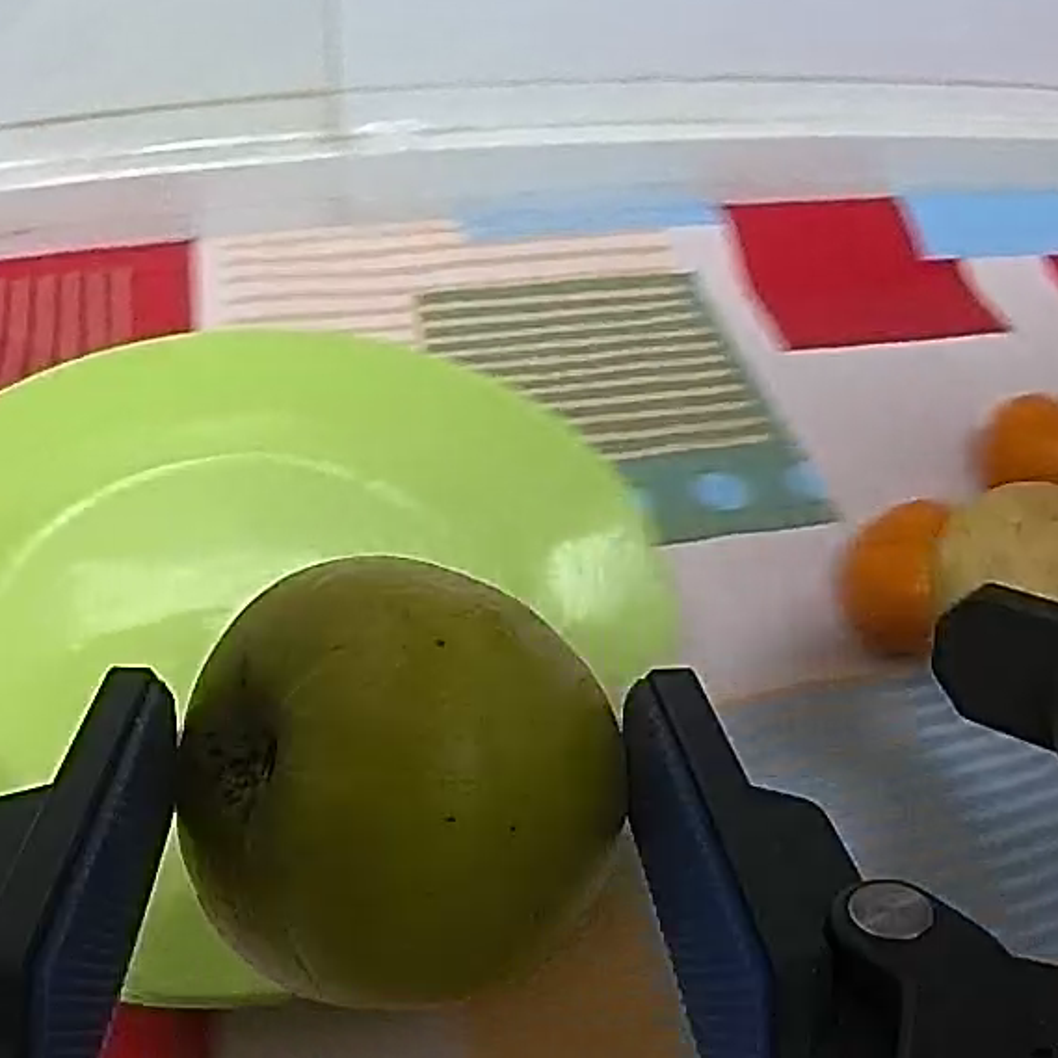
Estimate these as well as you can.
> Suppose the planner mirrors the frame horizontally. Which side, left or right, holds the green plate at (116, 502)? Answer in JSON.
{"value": "right"}
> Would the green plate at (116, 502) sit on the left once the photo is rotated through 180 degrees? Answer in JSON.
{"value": "no"}
